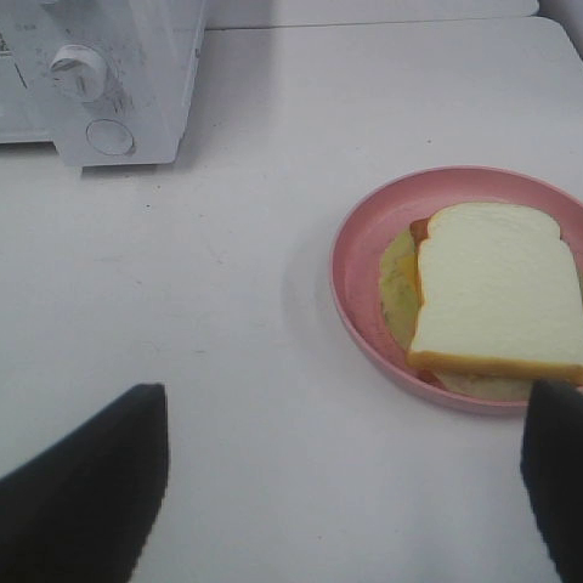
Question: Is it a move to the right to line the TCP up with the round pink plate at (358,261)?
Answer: Yes.

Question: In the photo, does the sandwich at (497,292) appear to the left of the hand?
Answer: No.

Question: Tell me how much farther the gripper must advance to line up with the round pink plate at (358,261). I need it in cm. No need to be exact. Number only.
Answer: 32

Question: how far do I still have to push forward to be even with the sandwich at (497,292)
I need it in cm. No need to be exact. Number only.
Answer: 25

